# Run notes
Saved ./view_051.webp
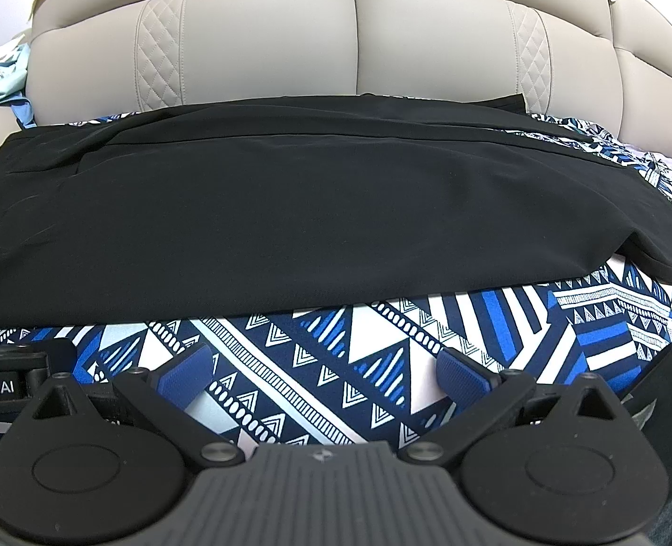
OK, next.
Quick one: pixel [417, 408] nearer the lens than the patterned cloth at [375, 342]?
yes
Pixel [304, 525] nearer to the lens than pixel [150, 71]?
yes
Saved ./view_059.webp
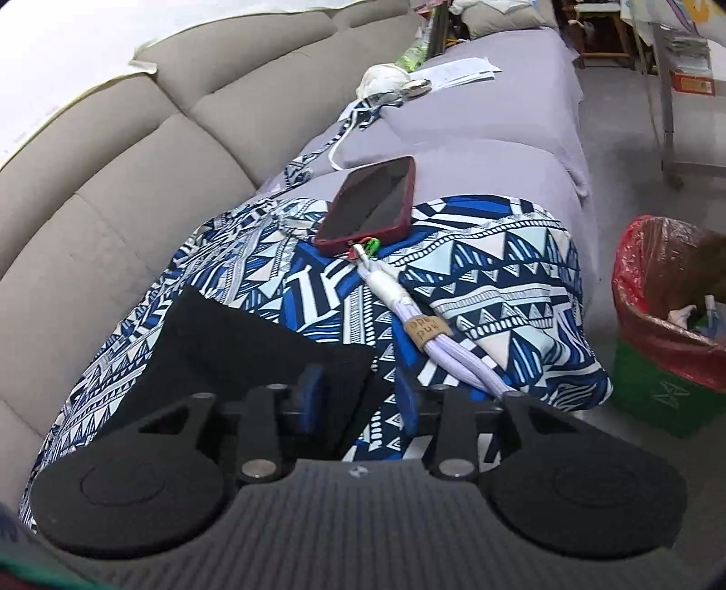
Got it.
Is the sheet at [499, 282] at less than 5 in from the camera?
no
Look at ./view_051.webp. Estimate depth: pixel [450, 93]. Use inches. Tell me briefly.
About 21.4 in from the camera.
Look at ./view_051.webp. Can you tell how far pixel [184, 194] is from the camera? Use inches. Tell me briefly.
Close to 9.1 in.
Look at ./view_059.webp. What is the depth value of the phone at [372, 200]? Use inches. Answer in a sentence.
That's 11.7 in.
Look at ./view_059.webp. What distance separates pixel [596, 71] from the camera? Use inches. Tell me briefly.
Looks like 63.8 in.
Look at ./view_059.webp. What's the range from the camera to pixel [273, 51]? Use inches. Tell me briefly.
28.9 in.
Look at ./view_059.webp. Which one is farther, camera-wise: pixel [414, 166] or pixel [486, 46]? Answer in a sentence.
Pixel [486, 46] is deeper.
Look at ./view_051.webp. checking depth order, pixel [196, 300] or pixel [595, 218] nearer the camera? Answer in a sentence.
The nearer one is pixel [196, 300].
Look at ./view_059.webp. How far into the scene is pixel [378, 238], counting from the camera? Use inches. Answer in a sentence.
Its depth is about 10.0 in.
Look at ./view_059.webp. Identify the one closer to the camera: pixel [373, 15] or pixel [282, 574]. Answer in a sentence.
Pixel [282, 574] is nearer the lens.
